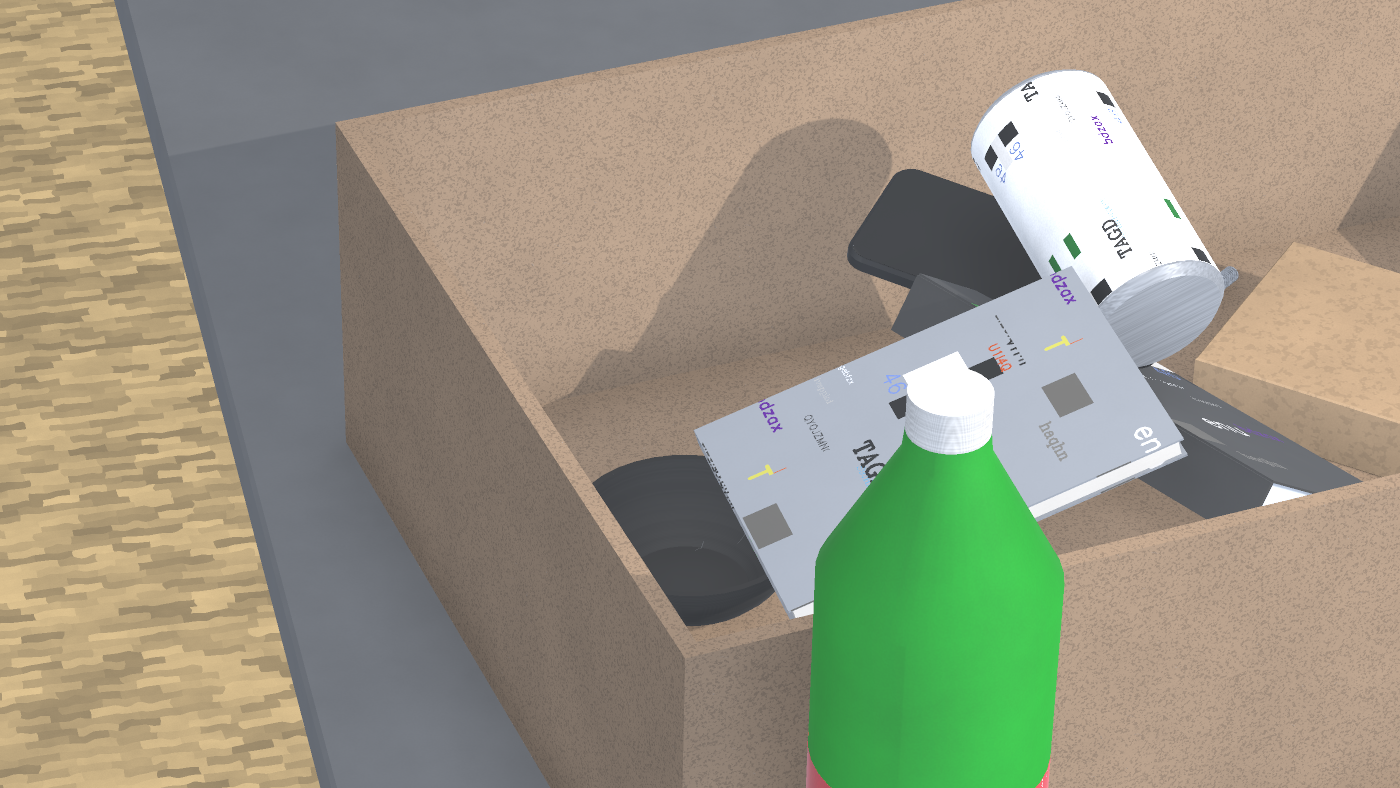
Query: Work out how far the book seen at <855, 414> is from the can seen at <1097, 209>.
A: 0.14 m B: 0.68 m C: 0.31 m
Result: A: 0.14 m
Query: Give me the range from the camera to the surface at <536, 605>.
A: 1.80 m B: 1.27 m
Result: A: 1.80 m
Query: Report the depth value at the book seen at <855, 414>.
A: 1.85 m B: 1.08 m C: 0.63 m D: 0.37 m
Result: A: 1.85 m
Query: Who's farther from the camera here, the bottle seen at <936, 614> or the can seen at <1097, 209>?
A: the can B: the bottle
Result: A: the can
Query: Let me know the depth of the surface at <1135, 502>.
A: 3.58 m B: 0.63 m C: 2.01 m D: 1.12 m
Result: C: 2.01 m
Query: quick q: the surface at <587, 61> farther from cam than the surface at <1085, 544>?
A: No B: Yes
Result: B: Yes
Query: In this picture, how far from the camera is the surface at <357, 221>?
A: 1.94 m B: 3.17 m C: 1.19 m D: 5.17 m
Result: A: 1.94 m
